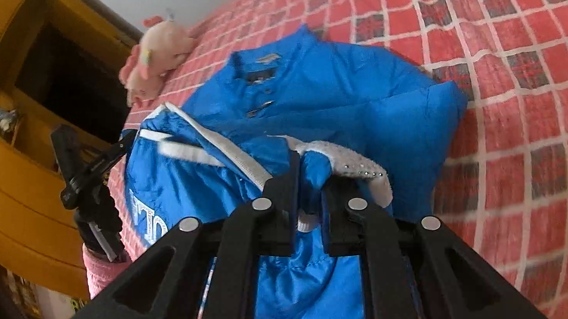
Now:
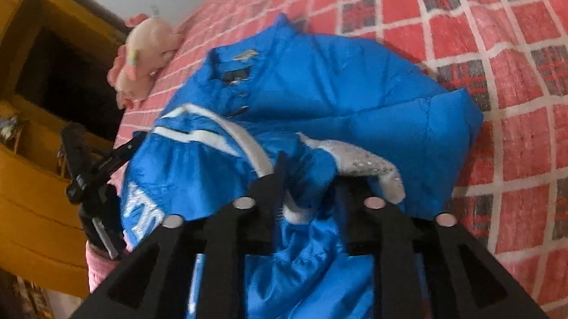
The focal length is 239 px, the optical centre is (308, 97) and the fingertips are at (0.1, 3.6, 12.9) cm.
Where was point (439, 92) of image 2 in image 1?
[434, 84]
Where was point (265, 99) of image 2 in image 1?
[291, 94]
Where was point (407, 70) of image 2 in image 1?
[409, 70]
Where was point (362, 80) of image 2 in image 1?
[376, 77]
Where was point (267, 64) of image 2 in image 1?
[291, 66]
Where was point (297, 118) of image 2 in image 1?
[322, 107]
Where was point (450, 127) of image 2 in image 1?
[443, 105]
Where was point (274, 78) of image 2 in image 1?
[299, 76]
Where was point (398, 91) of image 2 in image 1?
[403, 85]
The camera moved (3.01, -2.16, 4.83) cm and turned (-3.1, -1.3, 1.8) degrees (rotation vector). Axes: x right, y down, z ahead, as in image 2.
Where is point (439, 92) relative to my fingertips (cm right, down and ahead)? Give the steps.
Match in image 1: (434, 84)
Lens distortion: large, but it has little effect on this depth
Corrected for the turn = (434, 84) rotated by (3.1, 1.3, -1.8) degrees = (441, 67)
Disparity in y = 67 − 92 = -25 px
Pixels from centre = 67 − 97 = -30 px
Depth = (focal length × move down − pixels from centre × move ahead) / disparity = (239 × (-2.16) − (-30) × 4.83) / (-25) = (-516.24 − (-144.9)) / (-25) = -371.34 / (-25) = 14.9 cm
Right of the camera ≈ 9.2 cm
Down from the camera ≈ -0.4 cm
From the fingertips = (right, down, depth) − fingertips = (9.2, -0.4, 14.9) − (0.1, 3.6, 12.9) = (9.1, -4.0, 2.0) cm
Between the fingers? no
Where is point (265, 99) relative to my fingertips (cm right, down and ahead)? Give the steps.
Match in image 1: (291, 94)
Lens distortion: small
Corrected for the turn = (291, 94) rotated by (3.1, 1.3, -1.8) degrees = (296, 82)
Disparity in x = 296 − 265 = 31 px
Pixels from centre = 296 − 308 = -12 px
Depth = (focal length × move right − pixels from centre × move ahead) / disparity = (239 × 3.01 − (-12) × 4.83) / 31 = (719.39 − (-57.96)) / 31 = 777.35 / 31 = 25.1 cm
Right of the camera = (x − centre x) × depth / focal length = (265 − 308) × 25.1 / 239 = -4.5 cm
Down from the camera = (y − centre y) × depth / focal length = (99 − 97) × 25.1 / 239 = 0.2 cm
From the fingertips = (right, down, depth) − fingertips = (-4.5, 0.2, 25.1) − (0.1, 3.6, 12.9) = (-4.6, -3.4, 12.2) cm
Between the fingers? no
